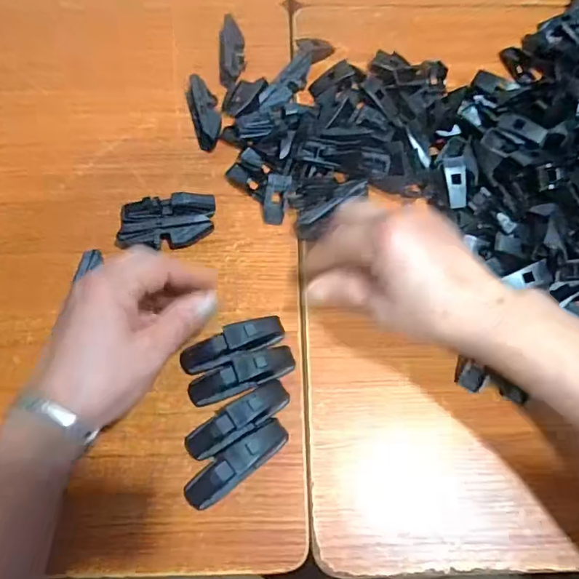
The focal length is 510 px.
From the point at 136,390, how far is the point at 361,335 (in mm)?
173

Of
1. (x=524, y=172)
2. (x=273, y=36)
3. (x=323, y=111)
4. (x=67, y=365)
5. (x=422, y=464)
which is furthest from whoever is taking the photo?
(x=273, y=36)

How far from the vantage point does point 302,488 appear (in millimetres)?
344

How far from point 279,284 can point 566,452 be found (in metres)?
0.237

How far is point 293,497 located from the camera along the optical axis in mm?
342

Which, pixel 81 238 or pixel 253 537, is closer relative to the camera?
pixel 253 537

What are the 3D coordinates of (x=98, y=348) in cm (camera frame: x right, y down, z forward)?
(-10.5, 3.3, 28.4)

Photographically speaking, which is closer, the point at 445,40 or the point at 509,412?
the point at 509,412

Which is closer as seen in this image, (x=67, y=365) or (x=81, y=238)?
(x=67, y=365)

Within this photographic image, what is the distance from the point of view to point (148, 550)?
1.084ft

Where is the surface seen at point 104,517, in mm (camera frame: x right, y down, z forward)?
(-122, 150, 339)

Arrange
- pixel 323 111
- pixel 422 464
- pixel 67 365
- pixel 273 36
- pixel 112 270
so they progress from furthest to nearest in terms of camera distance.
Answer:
pixel 273 36, pixel 323 111, pixel 422 464, pixel 112 270, pixel 67 365

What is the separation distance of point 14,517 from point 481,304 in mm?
269

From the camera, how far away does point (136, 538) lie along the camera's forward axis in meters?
0.333

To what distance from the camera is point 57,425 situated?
267mm

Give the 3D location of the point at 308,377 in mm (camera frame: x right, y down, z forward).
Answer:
(13, 63, 371)

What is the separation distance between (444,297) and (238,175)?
8.55 inches

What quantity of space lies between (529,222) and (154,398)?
0.315 meters

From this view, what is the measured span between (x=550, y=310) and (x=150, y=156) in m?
0.341

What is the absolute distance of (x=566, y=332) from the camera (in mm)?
283

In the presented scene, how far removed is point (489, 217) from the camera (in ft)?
1.312

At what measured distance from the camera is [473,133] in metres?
0.420

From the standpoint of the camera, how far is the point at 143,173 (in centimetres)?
44.4
